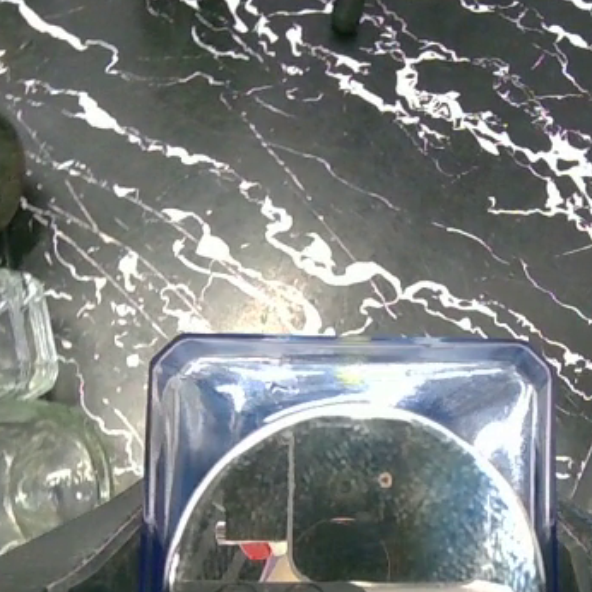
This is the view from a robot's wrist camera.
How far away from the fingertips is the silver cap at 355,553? about 61 millimeters
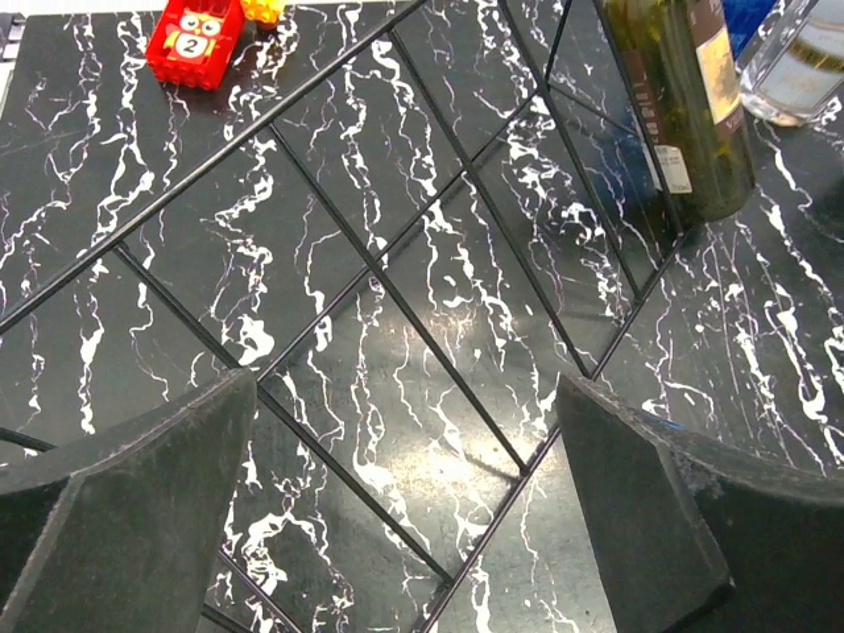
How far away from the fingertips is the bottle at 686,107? about 354 millimeters
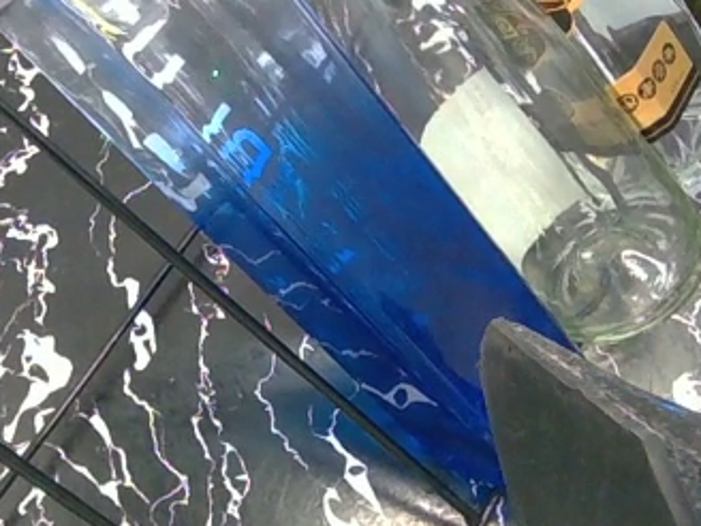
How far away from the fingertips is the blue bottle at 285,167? about 115 millimeters
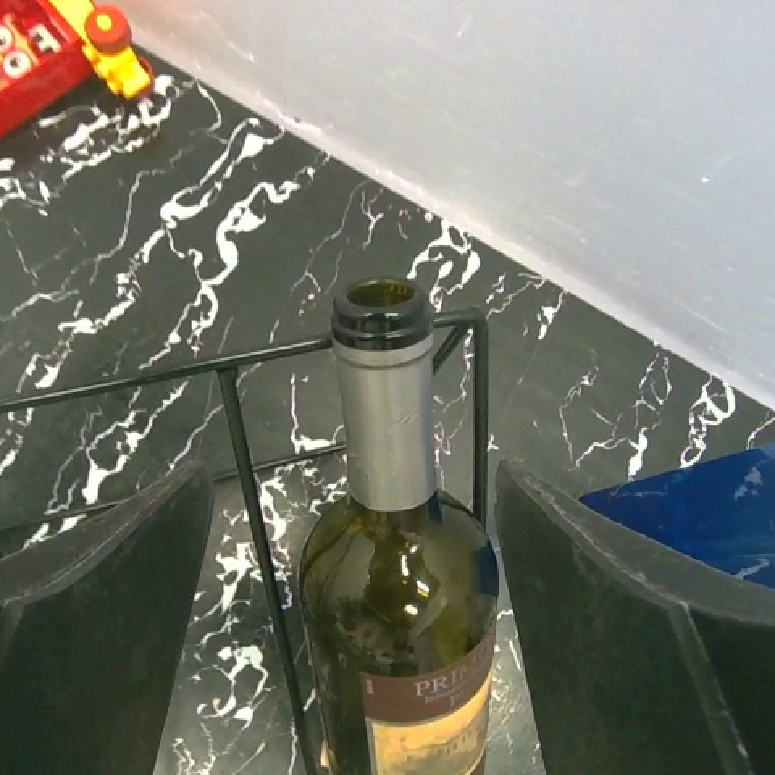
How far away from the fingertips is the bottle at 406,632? about 83 millimeters
